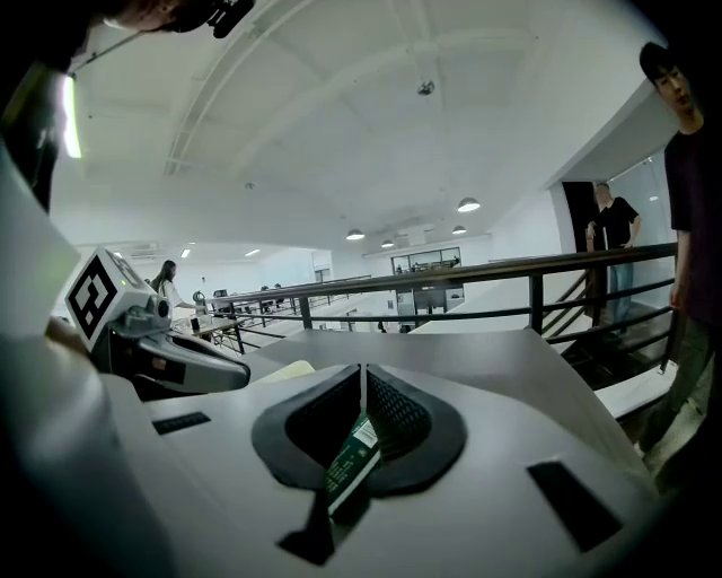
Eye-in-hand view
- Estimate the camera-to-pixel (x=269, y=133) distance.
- 7.0 ft.
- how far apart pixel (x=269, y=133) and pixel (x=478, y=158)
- 15.0 ft.
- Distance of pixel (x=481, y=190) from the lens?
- 14.4 ft.
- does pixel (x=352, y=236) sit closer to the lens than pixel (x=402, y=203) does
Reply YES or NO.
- YES.
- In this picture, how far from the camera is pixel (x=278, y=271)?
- 20.2 ft.
